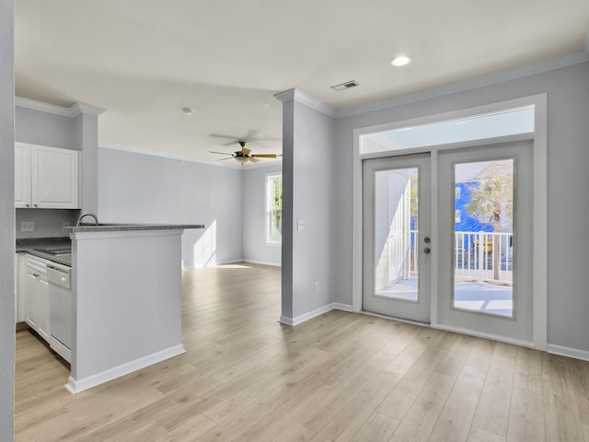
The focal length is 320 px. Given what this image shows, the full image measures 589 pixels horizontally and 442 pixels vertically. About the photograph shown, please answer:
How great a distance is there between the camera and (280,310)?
4.38 metres

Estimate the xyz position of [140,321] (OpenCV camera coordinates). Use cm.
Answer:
(-128, 84, 268)

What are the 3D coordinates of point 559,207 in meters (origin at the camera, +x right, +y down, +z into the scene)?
(2.44, -0.12, 2.97)

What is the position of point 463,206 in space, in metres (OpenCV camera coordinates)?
(1.85, -0.16, 3.54)

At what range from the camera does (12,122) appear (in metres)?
0.81

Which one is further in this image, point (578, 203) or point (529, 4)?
point (578, 203)

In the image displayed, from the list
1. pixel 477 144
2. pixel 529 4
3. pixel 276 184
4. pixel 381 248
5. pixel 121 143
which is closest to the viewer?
pixel 529 4

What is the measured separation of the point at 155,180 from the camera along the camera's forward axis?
7254 mm

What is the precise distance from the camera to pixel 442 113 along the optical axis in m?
3.64

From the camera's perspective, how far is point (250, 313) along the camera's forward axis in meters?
4.24

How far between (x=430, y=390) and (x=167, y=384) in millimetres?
1956

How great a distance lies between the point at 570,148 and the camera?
2.92 metres

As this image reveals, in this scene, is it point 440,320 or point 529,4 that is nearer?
point 529,4

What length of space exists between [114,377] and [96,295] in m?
0.67

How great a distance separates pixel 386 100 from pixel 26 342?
4787 millimetres

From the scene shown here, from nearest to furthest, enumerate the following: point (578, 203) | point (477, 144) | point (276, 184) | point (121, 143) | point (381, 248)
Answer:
1. point (578, 203)
2. point (477, 144)
3. point (381, 248)
4. point (121, 143)
5. point (276, 184)

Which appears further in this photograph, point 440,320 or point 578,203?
point 440,320

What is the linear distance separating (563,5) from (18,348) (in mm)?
5380

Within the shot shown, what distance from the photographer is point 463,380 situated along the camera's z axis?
2504 mm

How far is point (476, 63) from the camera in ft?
10.1

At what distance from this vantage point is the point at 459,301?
11.7 ft

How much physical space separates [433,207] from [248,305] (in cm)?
280

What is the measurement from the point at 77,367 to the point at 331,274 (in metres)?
3.01
